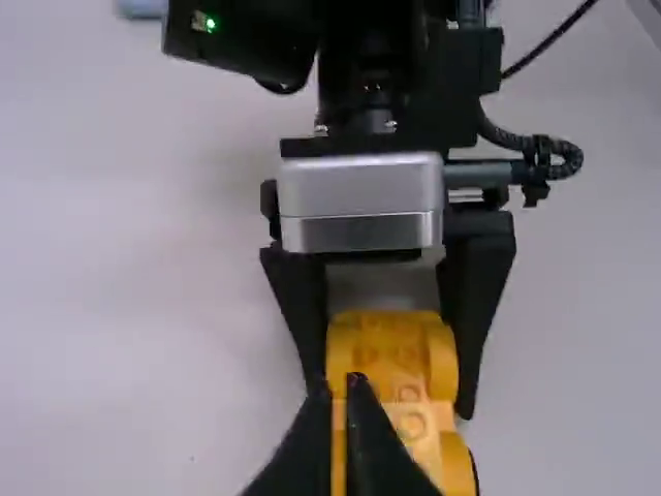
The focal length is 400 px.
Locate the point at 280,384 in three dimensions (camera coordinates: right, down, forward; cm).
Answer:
(-2.8, 6.4, 19.4)

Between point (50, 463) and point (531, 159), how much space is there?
0.24 meters

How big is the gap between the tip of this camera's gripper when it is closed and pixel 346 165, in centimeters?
6.0

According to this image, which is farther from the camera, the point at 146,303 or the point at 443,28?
the point at 146,303

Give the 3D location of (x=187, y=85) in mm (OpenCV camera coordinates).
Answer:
(-123, -135, 325)

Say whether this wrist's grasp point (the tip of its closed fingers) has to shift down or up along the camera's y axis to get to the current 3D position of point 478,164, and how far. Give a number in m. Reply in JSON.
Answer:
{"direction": "up", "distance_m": 0.067}

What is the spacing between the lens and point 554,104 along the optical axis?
305mm

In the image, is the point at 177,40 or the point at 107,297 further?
the point at 107,297

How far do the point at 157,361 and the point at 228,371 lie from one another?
3.7 centimetres

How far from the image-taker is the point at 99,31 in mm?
373

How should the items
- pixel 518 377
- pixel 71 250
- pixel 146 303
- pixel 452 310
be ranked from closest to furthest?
pixel 452 310 → pixel 518 377 → pixel 146 303 → pixel 71 250

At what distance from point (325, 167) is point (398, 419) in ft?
0.32

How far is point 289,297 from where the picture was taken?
161mm

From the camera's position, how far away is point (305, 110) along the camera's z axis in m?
0.30

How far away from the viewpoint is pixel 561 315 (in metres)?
0.21

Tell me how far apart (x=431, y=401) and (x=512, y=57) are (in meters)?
0.31

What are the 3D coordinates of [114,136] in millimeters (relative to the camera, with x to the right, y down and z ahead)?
(-165, -84, 292)

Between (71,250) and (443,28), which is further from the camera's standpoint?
(71,250)

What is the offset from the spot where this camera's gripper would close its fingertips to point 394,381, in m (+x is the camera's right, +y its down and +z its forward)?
(0.021, 0.017, 0.064)

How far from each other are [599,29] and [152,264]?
42.2 cm

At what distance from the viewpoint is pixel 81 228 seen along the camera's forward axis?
0.810 ft

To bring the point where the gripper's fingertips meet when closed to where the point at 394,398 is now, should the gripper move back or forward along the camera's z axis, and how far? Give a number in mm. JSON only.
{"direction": "forward", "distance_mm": 61}

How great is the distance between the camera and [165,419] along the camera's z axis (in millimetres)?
185

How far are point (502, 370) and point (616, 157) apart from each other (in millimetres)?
182

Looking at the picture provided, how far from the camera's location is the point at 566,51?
1.127 feet

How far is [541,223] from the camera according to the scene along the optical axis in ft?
0.80

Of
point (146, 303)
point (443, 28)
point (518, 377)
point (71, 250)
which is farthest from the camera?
point (71, 250)
